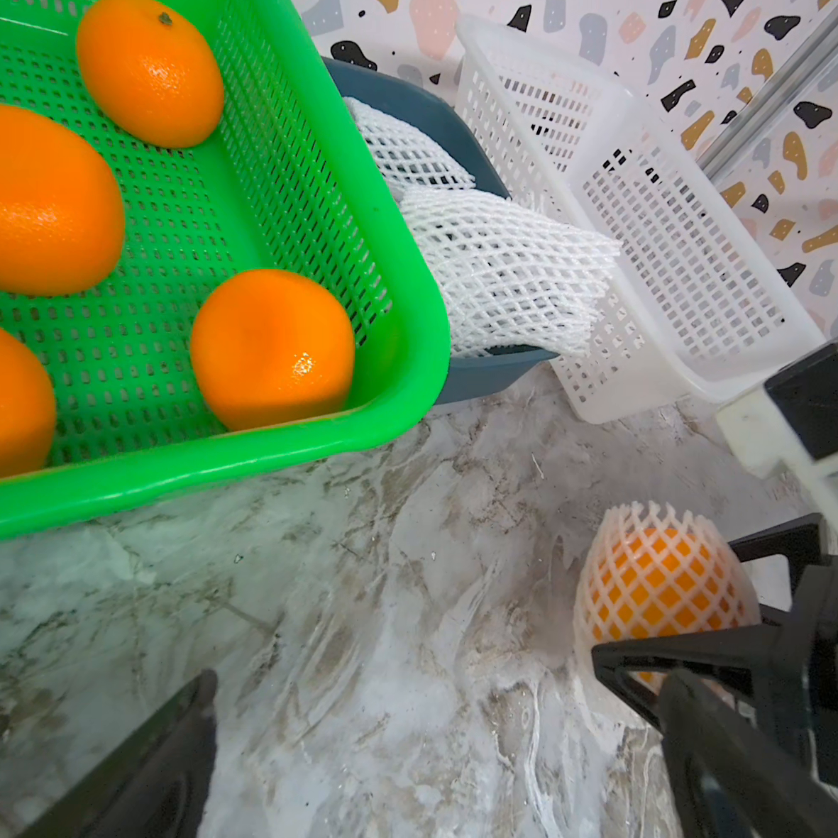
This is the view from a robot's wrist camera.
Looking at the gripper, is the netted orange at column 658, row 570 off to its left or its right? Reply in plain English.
From what I can see, right.

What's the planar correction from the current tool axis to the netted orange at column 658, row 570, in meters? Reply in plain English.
Shift 0.098 m right and 0.059 m down.

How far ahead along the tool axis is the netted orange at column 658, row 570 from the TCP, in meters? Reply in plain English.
Looks like 0.099 m.

